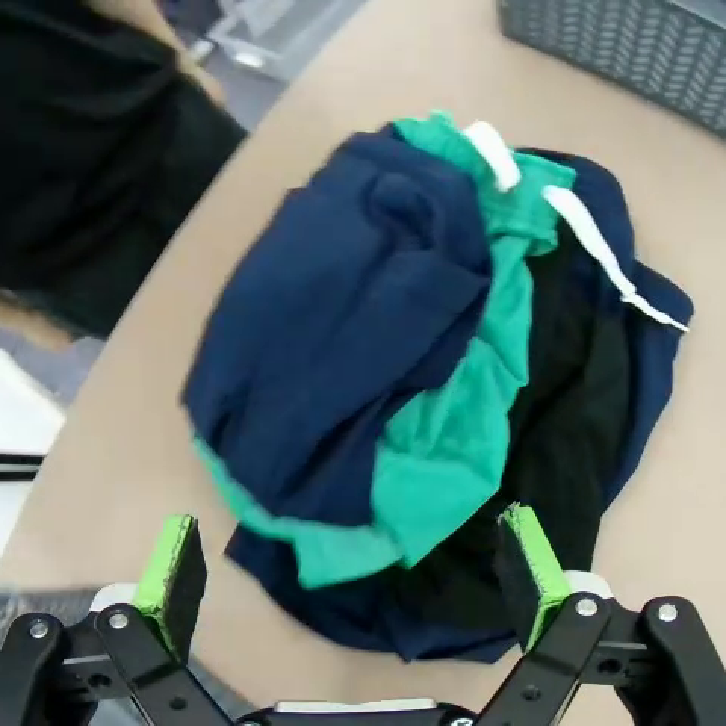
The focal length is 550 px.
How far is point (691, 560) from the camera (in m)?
0.336
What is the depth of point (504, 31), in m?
0.442
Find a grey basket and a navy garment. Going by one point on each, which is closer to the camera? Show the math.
Grey basket: pixel (699, 56), depth ≈ 32.7 cm
Navy garment: pixel (348, 310), depth ≈ 27.1 cm
Depths: 27.1 < 32.7
Closer: navy garment
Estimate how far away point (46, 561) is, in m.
0.425
